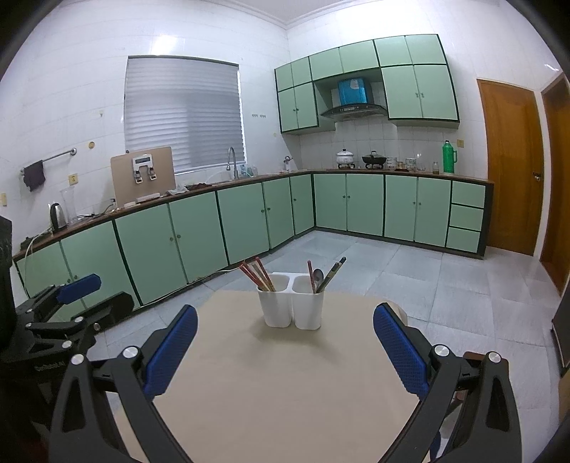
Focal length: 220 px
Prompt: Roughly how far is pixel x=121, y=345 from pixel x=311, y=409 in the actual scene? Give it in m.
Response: 1.37 m

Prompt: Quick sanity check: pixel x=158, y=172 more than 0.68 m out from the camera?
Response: yes

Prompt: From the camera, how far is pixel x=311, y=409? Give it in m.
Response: 0.30 m

